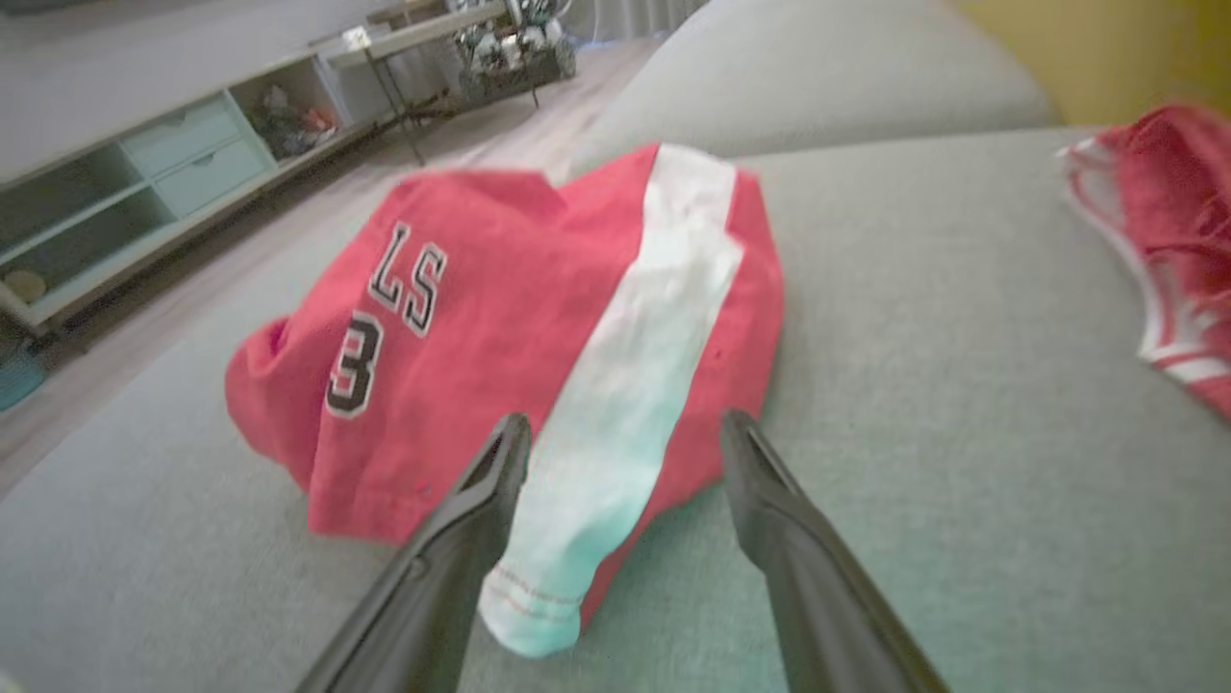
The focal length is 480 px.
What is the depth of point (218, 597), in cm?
20.4
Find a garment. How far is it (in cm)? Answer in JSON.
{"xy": [570, 304], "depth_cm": 15.3}
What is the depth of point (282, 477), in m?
0.234
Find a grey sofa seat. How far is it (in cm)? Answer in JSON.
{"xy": [780, 75], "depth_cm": 56.4}
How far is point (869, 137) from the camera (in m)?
0.485
